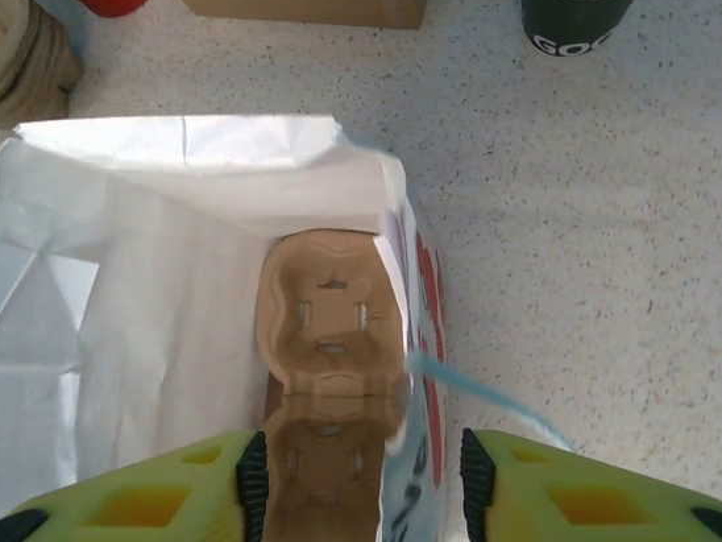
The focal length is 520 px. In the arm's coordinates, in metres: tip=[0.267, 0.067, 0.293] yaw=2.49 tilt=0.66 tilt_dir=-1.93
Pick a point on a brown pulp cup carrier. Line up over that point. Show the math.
Brown pulp cup carrier: pixel (328, 313)
Going straight down, the gripper lands at: (450, 378)
Offset right in the image ≈ -0.085 m
Offset up in the image ≈ 0.047 m
Image right, in the arm's axes = (cos(yaw), sin(yaw)) = (cos(2.49), sin(2.49)) = (-0.795, 0.606)
Image up, in the arm's axes = (-sin(yaw), cos(yaw)) = (-0.606, -0.795)
Move = offset right · image right + offset up · image up = -0.085 · (-0.795, 0.606) + 0.047 · (-0.606, -0.795) = (0.039, -0.089) m
Goal = tip + move = (0.267, 0.067) + (0.039, -0.089) = (0.306, -0.022) m
Distance to move = √(0.039² + (-0.089)²) = 0.097 m
Lined up to begin with (within 0.02 m)? 0.097 ≥ 0.02, so no
